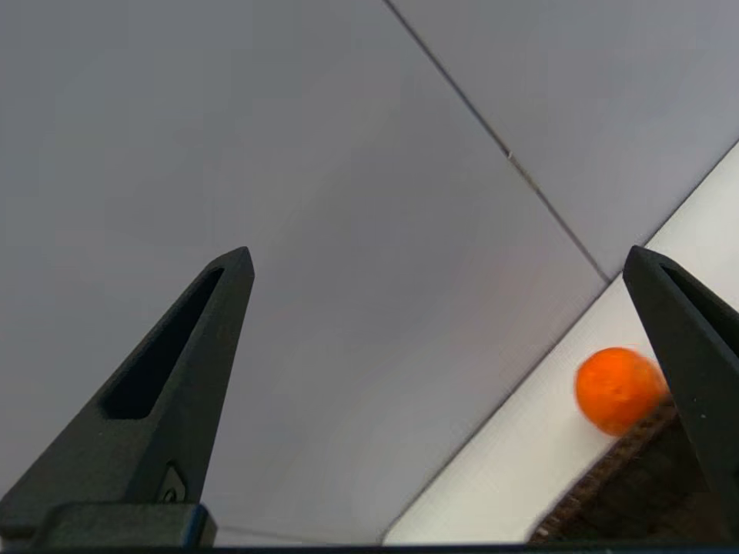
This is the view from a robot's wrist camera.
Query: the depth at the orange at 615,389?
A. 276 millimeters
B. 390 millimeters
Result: B. 390 millimeters
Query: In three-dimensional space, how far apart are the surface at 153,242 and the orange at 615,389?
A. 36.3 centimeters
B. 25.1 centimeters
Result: A. 36.3 centimeters
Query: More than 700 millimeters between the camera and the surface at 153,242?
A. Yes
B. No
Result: B. No
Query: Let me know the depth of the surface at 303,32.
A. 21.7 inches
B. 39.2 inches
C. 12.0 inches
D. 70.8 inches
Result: C. 12.0 inches
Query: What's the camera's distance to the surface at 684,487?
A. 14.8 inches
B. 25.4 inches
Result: A. 14.8 inches
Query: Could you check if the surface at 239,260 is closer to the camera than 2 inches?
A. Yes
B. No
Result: B. No
